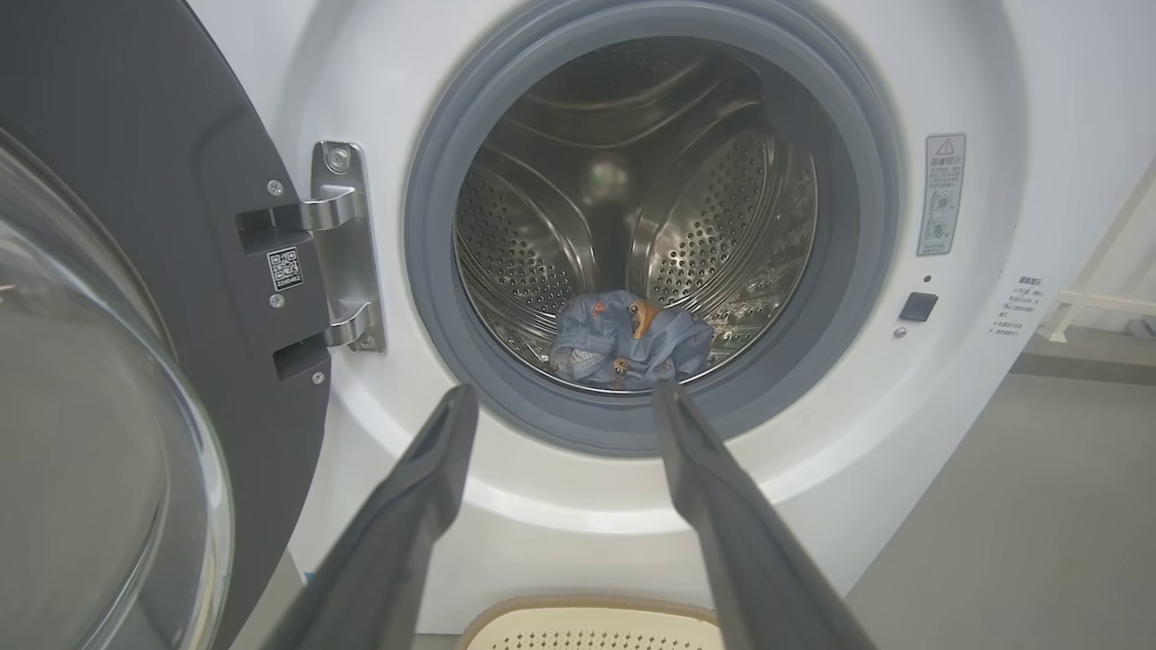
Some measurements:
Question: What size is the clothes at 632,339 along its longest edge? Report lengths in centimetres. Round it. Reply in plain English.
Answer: In the real world, the longest dimension of the clothes at 632,339 is about 15 cm.

